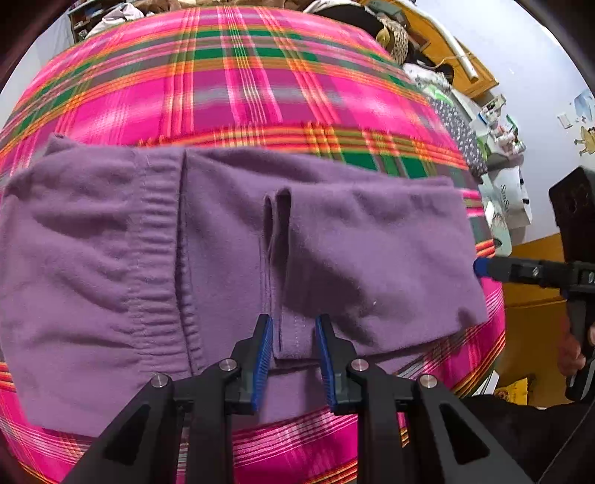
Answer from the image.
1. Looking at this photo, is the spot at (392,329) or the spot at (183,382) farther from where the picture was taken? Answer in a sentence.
Of the spot at (392,329) and the spot at (183,382), the camera is farther from the spot at (392,329).
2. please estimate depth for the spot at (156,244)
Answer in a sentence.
In camera coordinates, the spot at (156,244) has a depth of 0.097 m.
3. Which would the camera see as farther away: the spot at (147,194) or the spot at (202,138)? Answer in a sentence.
Of the spot at (147,194) and the spot at (202,138), the more remote from the camera is the spot at (202,138).
